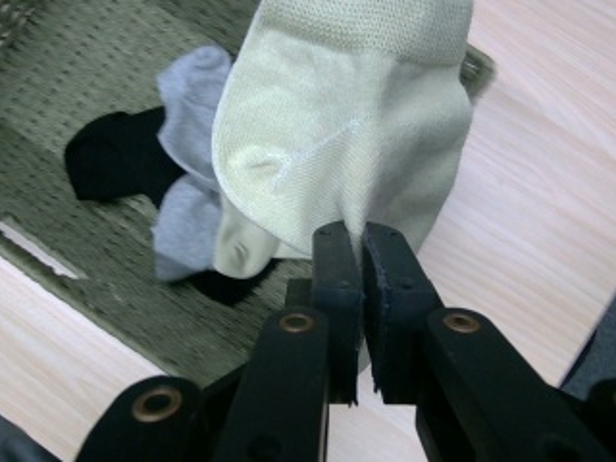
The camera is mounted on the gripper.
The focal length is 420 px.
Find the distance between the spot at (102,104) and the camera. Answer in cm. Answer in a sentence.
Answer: Measured from the camera, the spot at (102,104) is 38.1 centimetres away.
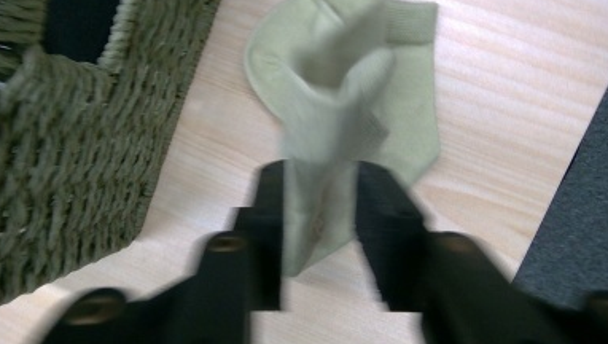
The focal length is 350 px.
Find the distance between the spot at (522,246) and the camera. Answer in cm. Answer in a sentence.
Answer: Measured from the camera, the spot at (522,246) is 17.9 centimetres away.
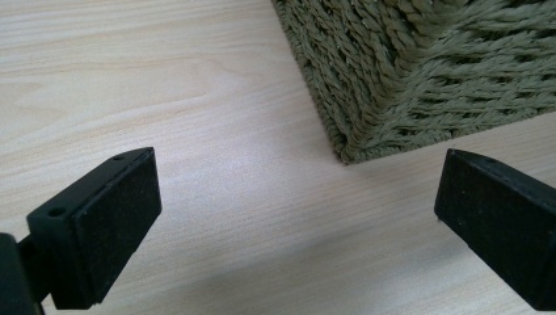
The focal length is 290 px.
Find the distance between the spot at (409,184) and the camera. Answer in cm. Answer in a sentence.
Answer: Measured from the camera, the spot at (409,184) is 13.9 centimetres away.
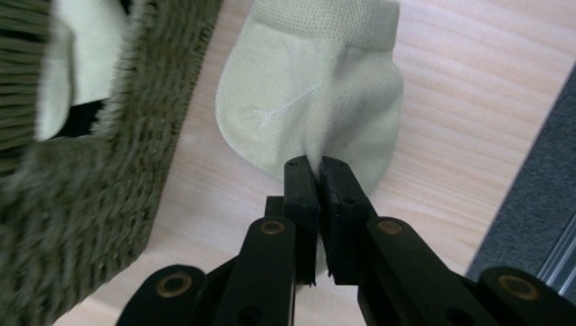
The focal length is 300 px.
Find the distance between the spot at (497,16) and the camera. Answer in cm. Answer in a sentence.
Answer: Measured from the camera, the spot at (497,16) is 15.6 centimetres away.
